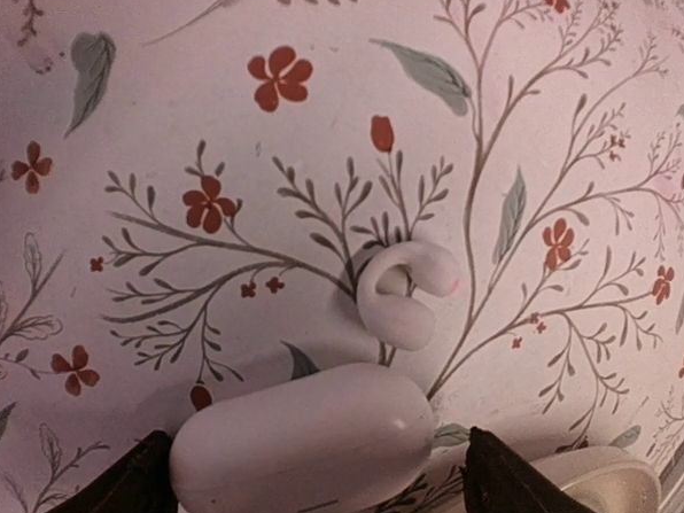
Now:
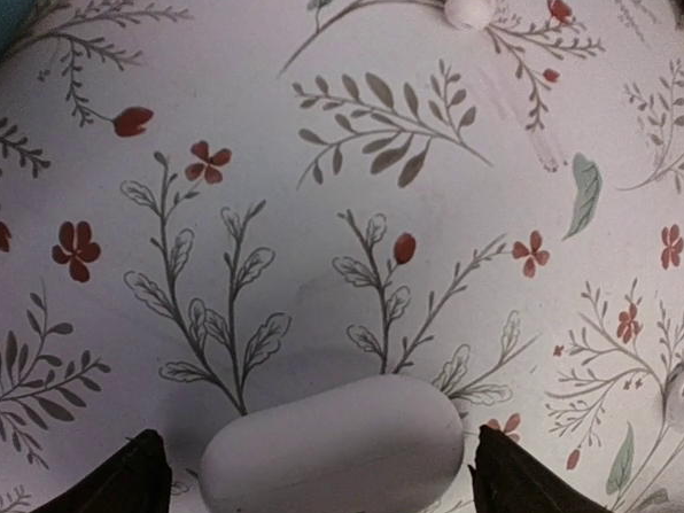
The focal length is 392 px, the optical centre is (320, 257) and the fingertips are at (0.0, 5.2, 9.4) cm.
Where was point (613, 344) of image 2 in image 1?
[187, 239]
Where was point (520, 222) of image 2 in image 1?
[15, 139]
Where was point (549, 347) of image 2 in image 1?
[82, 262]
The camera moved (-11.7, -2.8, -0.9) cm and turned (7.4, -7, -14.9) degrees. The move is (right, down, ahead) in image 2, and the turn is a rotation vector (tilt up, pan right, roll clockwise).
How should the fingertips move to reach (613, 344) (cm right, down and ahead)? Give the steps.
Same point in image 1: (187, 239)
Lens distortion: too large to triangulate
Estimated depth ≈ 10.3 cm
Right of the camera ≈ 9.8 cm
Down from the camera ≈ 2.9 cm
Offset = (right, down, depth) - fingertips = (9.8, 2.9, 10.3) - (0.0, 5.2, 9.4) = (9.8, -2.3, 0.9) cm
Between the fingers? no
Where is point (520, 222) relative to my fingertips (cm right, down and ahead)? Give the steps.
Same point in image 1: (15, 139)
Lens distortion: too large to triangulate
Estimated depth ≈ 10.1 cm
Right of the camera ≈ 5.7 cm
Down from the camera ≈ -1.0 cm
Offset = (right, down, depth) - fingertips = (5.7, -1.0, 10.1) - (0.0, 5.2, 9.4) = (5.7, -6.2, 0.7) cm
Between the fingers? no
